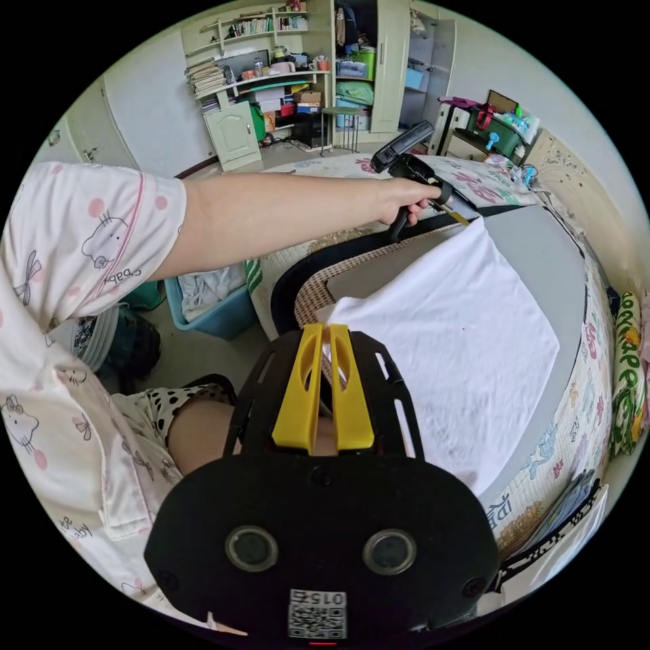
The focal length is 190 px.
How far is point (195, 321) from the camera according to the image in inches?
34.13

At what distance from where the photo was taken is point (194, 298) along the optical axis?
3.010 ft

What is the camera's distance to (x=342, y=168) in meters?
0.723

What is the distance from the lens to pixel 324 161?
0.751 metres

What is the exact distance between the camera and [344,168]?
726mm
